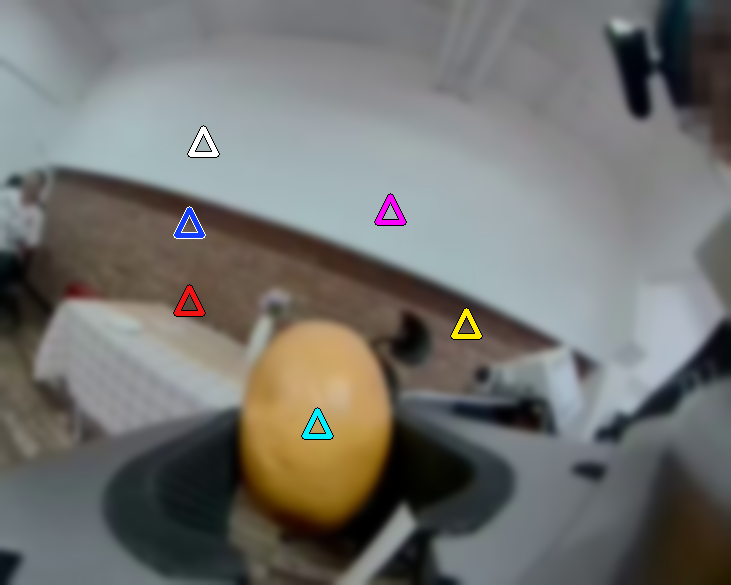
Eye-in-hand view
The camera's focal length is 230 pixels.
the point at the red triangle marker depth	1.18 meters
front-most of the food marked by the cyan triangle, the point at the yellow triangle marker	The food marked by the cyan triangle
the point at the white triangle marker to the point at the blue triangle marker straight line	0.58 meters
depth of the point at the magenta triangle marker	1.25 meters
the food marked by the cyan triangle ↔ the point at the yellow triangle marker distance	1.51 meters
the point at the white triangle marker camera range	1.14 meters
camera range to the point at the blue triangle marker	1.22 meters
